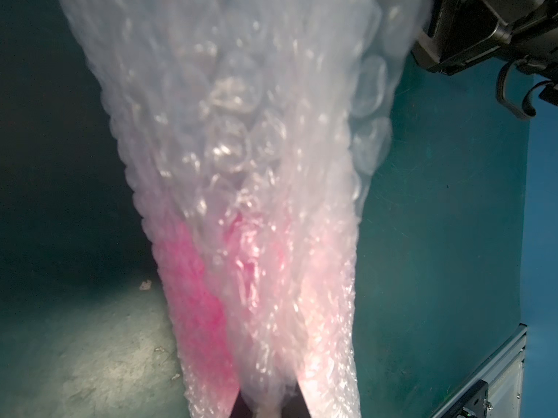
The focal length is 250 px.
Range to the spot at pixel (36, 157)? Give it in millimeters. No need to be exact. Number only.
107

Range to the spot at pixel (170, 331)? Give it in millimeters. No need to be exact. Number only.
140

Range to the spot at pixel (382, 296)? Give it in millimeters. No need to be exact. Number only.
246

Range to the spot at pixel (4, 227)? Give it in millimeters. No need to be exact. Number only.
102

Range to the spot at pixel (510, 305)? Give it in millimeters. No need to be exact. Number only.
449

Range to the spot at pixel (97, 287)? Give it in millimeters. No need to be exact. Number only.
121

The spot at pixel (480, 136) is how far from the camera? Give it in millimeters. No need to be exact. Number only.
335

